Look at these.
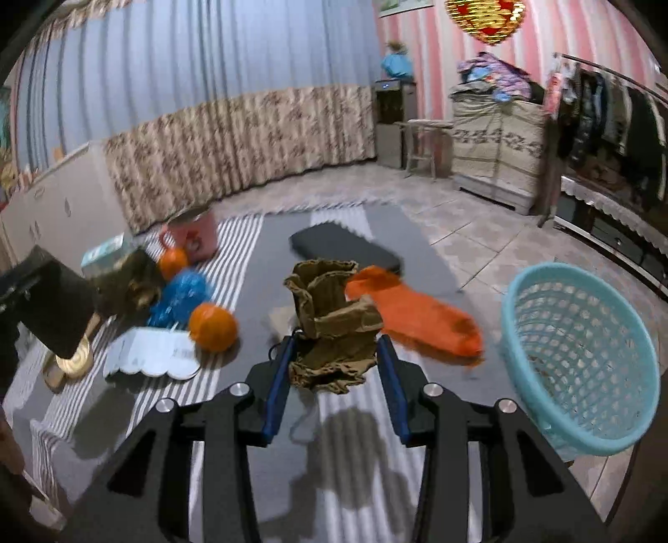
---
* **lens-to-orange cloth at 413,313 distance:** 226 millimetres.
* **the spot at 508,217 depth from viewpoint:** 1488 millimetres.
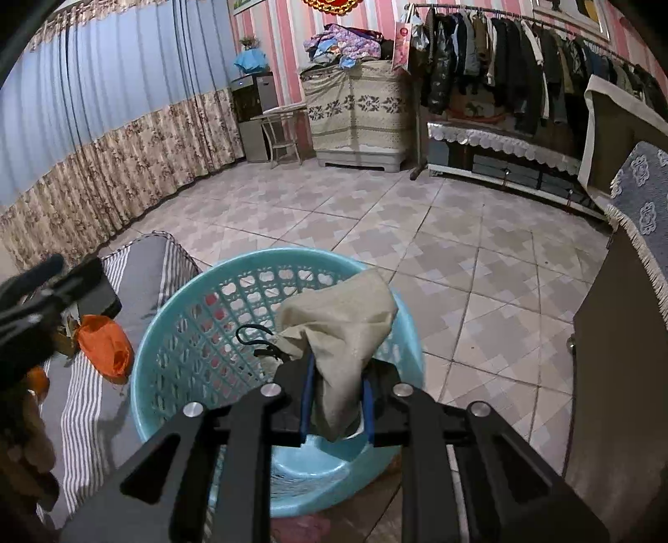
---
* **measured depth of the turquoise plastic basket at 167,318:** 219 millimetres.
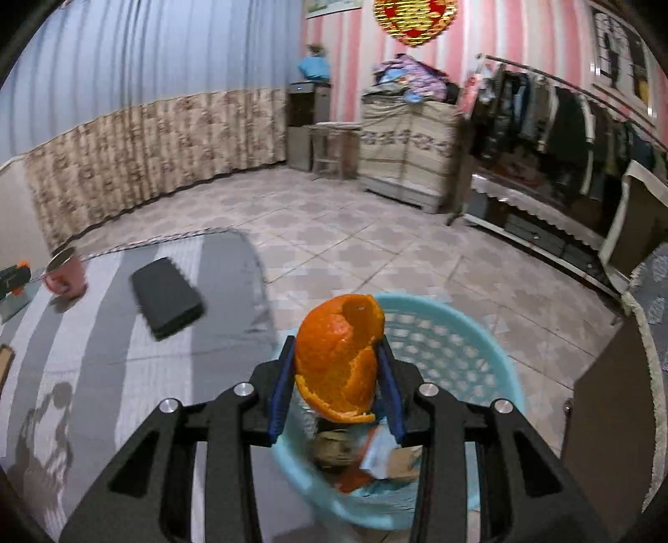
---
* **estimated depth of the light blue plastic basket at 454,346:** 279 millimetres.
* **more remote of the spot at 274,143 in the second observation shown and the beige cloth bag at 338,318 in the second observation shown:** The spot at 274,143 in the second observation shown.
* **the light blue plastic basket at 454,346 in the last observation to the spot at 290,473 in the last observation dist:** 231 millimetres.
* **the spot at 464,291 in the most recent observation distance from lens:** 1106 millimetres.
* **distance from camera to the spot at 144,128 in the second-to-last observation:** 1623 millimetres.
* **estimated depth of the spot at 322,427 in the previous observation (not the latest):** 89 millimetres.
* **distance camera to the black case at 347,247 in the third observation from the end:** 323 millimetres.
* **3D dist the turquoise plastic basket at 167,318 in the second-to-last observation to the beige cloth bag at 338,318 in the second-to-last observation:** 209 millimetres.
